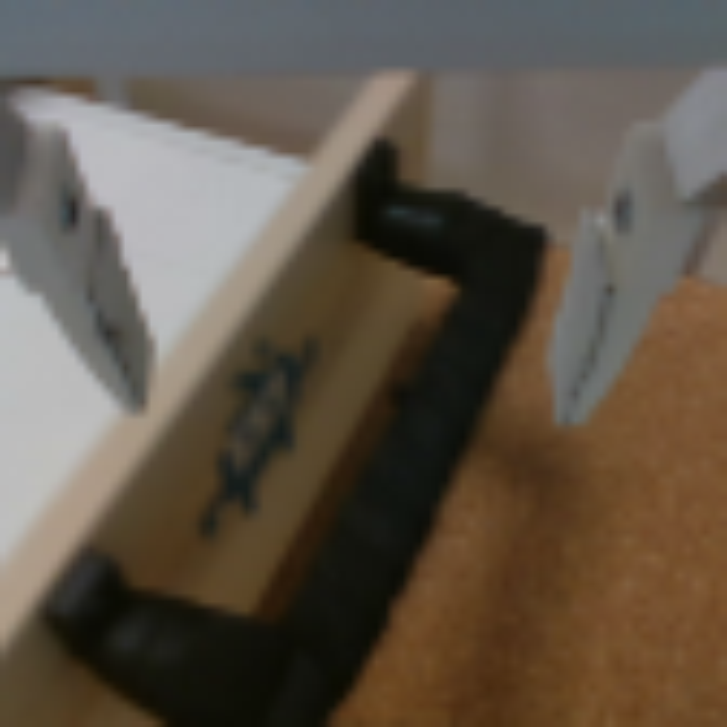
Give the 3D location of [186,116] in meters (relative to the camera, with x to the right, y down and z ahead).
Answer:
(-0.129, -0.172, 0.633)

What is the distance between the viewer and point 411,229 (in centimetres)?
34.7

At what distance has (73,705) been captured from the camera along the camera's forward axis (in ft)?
0.905

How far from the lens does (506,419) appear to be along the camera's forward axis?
0.493m

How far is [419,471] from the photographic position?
0.930ft

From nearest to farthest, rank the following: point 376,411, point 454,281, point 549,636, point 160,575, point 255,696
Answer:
point 255,696 < point 160,575 < point 454,281 < point 549,636 < point 376,411

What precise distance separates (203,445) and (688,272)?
0.357 metres

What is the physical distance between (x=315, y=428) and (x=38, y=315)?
0.132 meters

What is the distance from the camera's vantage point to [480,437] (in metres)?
0.487

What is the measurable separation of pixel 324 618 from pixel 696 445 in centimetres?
29.0

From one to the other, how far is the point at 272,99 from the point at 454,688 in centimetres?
37.9

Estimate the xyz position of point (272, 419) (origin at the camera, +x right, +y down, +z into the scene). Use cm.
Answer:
(-3.9, 2.1, 35.2)

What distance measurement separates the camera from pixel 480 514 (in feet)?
1.504

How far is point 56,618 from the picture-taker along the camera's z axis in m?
0.244

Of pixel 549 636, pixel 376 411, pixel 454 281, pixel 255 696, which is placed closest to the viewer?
pixel 255 696

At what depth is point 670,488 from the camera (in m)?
0.464

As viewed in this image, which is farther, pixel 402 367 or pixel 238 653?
pixel 402 367

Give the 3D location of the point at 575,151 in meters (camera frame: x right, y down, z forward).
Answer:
(0.113, -0.119, 0.510)

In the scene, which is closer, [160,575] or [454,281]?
[160,575]

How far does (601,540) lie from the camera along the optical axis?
448mm

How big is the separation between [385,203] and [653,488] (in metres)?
0.218

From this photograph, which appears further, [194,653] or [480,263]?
[480,263]

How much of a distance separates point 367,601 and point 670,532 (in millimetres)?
240
